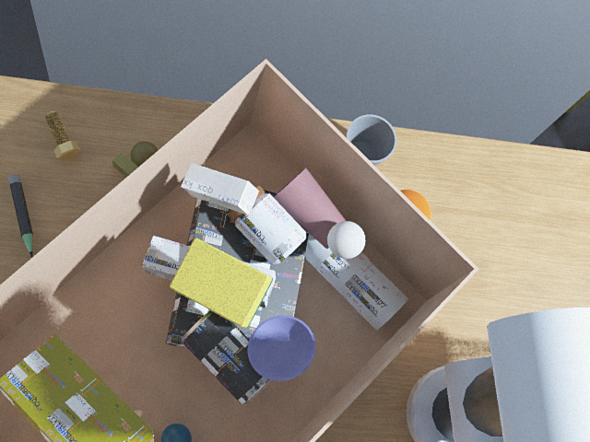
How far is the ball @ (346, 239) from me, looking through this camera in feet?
4.1ft.
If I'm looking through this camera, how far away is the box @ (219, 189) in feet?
4.0ft.
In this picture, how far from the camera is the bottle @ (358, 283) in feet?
4.4ft.
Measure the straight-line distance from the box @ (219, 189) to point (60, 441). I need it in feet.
1.2ft.
